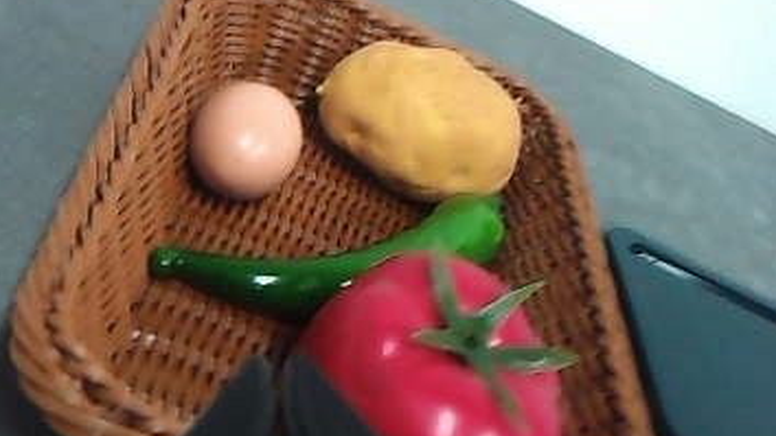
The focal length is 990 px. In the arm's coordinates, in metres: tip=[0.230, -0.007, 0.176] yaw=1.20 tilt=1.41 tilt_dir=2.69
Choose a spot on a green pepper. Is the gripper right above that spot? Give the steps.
Green pepper: pixel (318, 264)
Spot straight below the gripper: below the image
Offset right in the image: about 0.066 m
Offset up in the image: about 0.187 m
Image right, in the arm's axes = (cos(yaw), sin(yaw)) = (cos(1.20), sin(1.20)) = (0.362, 0.932)
Image up, in the arm's axes = (-sin(yaw), cos(yaw)) = (-0.932, 0.362)
Move = offset right * image right + offset up * image up = 0.066 * (0.362, 0.932) + 0.187 * (-0.932, 0.362) = (-0.150, 0.129) m
New position = tip + move = (0.230, -0.007) + (-0.150, 0.129) = (0.080, 0.122) m
Distance to move = sqrt((-0.150)^2 + 0.129^2) = 0.198 m
Lined up (within 0.02 m)? 0.198 >= 0.02, so no
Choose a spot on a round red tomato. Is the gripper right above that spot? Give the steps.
Round red tomato: pixel (437, 391)
Spot straight below the gripper: below the image
Offset right in the image: about 0.083 m
Offset up in the image: about 0.105 m
Image right, in the arm's axes = (cos(yaw), sin(yaw)) = (cos(1.20), sin(1.20)) = (0.362, 0.932)
Image up, in the arm's axes = (-sin(yaw), cos(yaw)) = (-0.932, 0.362)
Move = offset right * image right + offset up * image up = 0.083 * (0.362, 0.932) + 0.105 * (-0.932, 0.362) = (-0.068, 0.115) m
New position = tip + move = (0.230, -0.007) + (-0.068, 0.115) = (0.162, 0.108) m
Distance to move = sqrt((-0.068)^2 + 0.115^2) = 0.134 m
Lined up (within 0.02 m)? 0.134 >= 0.02, so no
